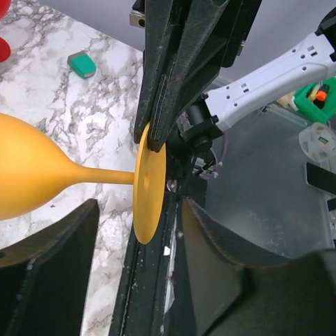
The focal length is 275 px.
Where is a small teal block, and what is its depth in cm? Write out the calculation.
Location: (82, 64)
Opposite edges: (75, 54), (90, 76)
Apparent span = √((90 − 75)² + (76 − 54)²) = 27 px
Real span ≈ 5.6 cm
Depth = focal length × real span ÷ apparent span = 275 × 5.6 ÷ 27 = 57.0 cm
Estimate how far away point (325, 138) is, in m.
0.80
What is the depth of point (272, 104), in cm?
81.2
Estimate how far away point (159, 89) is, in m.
0.14
